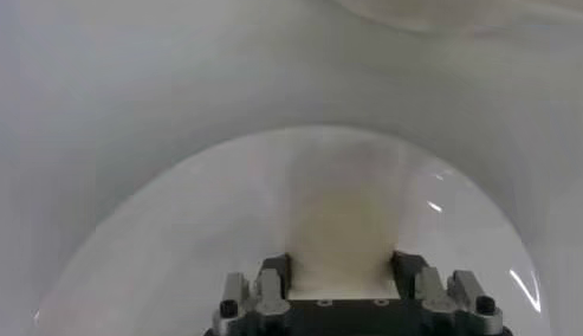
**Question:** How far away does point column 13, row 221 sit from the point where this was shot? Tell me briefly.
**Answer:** Maybe 21.8 centimetres.

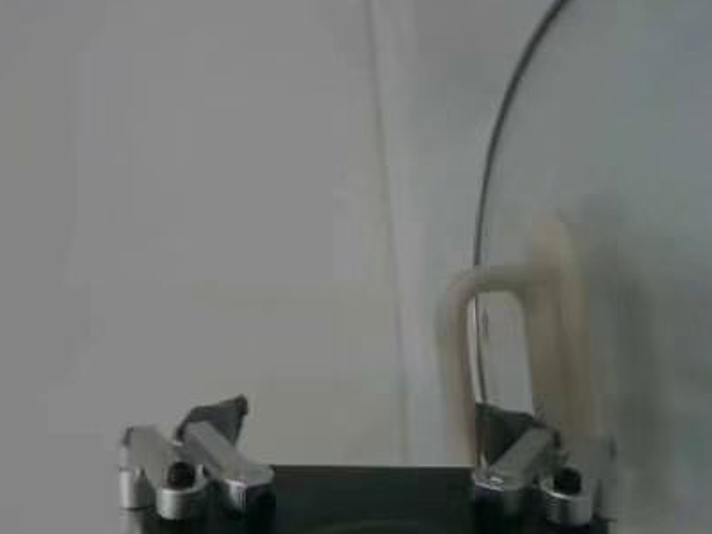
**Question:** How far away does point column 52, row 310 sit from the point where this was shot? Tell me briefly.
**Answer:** Maybe 48.9 centimetres.

